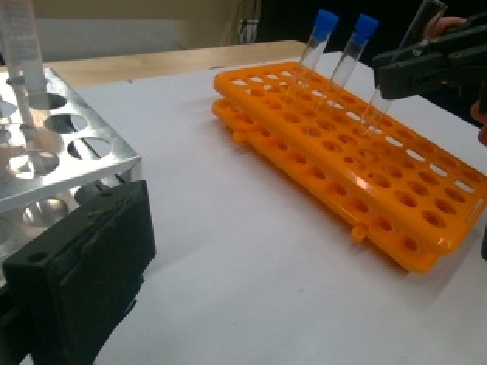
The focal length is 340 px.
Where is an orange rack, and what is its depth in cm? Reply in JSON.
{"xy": [411, 198], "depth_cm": 24.1}
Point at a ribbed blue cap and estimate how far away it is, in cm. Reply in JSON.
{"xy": [326, 19], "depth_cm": 25.7}
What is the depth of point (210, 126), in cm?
33.2
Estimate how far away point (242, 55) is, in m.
0.545
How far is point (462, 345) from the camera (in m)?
0.217
